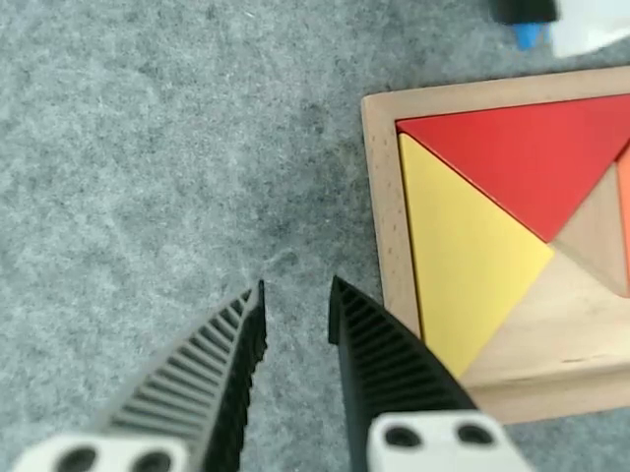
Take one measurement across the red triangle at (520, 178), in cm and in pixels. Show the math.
Real span ~ 4.3 cm
Opposite edges: (513, 106), (526, 227)
Span in the image = sqrt((526 - 513)**2 + (227 - 106)**2) = 122 px
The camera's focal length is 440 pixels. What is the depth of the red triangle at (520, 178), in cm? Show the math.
Distance = focal length * real span / span in the image = 440 * 4.3 / 122 = 15.5 cm
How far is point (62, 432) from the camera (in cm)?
16.0
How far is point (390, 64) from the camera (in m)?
0.164
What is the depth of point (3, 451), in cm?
15.9
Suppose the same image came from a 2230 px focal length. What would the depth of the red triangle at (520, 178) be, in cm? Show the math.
Distance = focal length * real span / span in the image = 2230 * 4.3 / 122 = 78.6 cm
